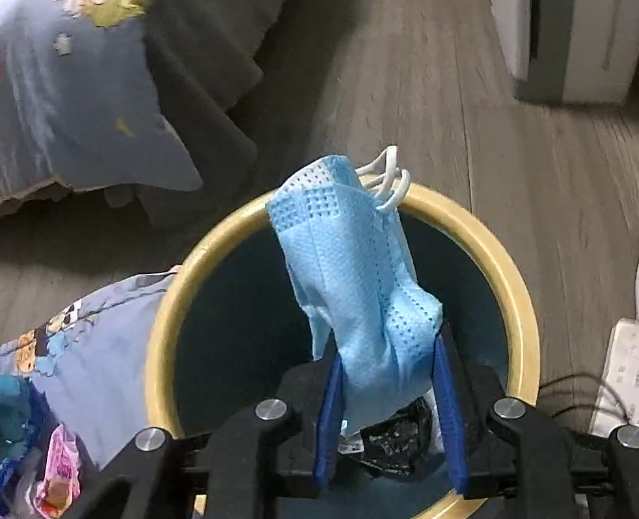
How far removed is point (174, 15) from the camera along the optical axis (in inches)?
19.63

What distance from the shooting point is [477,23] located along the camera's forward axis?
2.557 ft

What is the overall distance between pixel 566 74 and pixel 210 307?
65.4cm

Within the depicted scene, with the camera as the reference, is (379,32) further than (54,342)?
Yes

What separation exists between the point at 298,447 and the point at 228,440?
0.014 meters

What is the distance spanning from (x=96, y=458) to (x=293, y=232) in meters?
0.308

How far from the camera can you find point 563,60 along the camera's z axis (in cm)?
51.2

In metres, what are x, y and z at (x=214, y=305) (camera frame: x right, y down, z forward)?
(-0.085, 0.037, 0.312)

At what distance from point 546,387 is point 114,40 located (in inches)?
24.78

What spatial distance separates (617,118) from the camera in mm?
536

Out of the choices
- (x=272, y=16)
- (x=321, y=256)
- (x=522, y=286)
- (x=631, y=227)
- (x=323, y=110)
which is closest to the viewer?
(x=321, y=256)

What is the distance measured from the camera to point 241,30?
2.297 feet

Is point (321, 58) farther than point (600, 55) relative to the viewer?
Yes

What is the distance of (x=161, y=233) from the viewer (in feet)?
2.374

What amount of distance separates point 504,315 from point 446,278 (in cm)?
8.6

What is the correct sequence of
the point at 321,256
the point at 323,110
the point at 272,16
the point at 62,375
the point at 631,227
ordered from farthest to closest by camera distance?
the point at 272,16
the point at 323,110
the point at 631,227
the point at 62,375
the point at 321,256

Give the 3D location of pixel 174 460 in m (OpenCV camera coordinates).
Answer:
(-0.032, 0.041, 0.072)

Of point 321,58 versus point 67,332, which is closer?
point 67,332

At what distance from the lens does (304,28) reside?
3.182 ft

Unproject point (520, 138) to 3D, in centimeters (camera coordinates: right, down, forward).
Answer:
(32.8, -20.2, 58.1)

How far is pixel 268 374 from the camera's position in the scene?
0.380 meters

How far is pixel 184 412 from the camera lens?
262mm

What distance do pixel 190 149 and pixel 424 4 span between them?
75.9 cm
